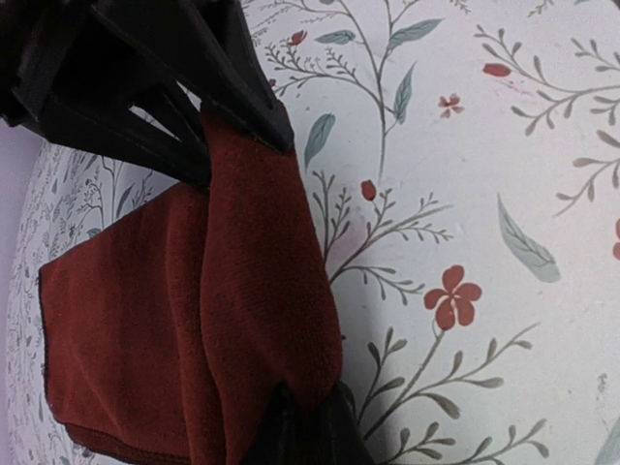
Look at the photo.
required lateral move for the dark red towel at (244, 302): left
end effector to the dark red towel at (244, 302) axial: 1 cm
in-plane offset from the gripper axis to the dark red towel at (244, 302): left: 2 cm; up: 3 cm
